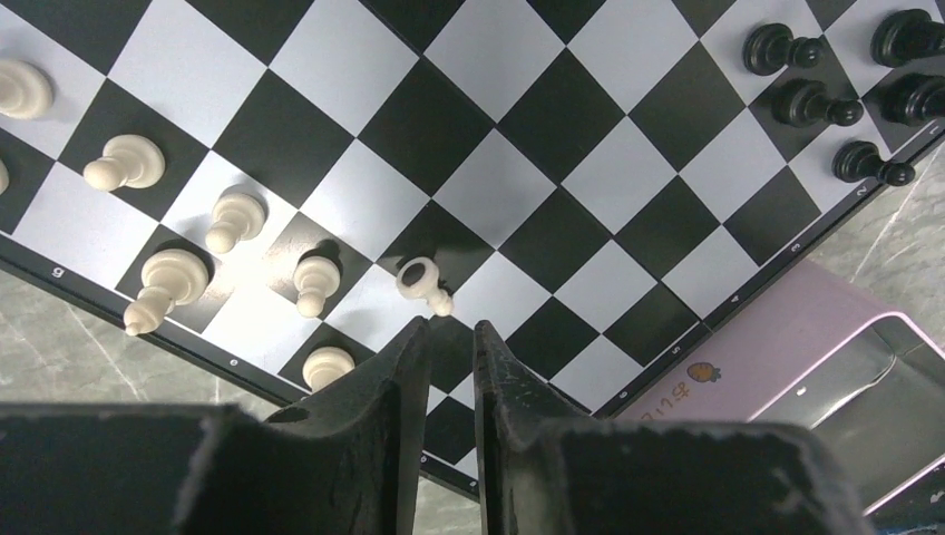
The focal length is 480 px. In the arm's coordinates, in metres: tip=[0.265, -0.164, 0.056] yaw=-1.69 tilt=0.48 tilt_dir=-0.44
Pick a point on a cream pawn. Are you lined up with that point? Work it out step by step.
Cream pawn: pixel (424, 282)
Where the gripper would land: (441, 282)
Error right in the picture ~ -0.006 m
Error up in the picture ~ 0.001 m
Picture right, in the arm's axes = (cos(yaw), sin(yaw)) = (cos(-1.69), sin(-1.69)) = (-0.119, -0.993)
Picture up, in the arm's axes = (-sin(yaw), cos(yaw)) = (0.993, -0.119)
Move = error right * picture right + error up * picture up = -0.006 * (-0.119, -0.993) + 0.001 * (0.993, -0.119) = (0.002, 0.006) m
Target = tip + move = (0.265, -0.164) + (0.002, 0.006) = (0.267, -0.158) m
Distance to move = sqrt(0.002**2 + 0.006**2) = 0.006 m
Lined up (within 0.02 m)? 0.006 < 0.02, so yes
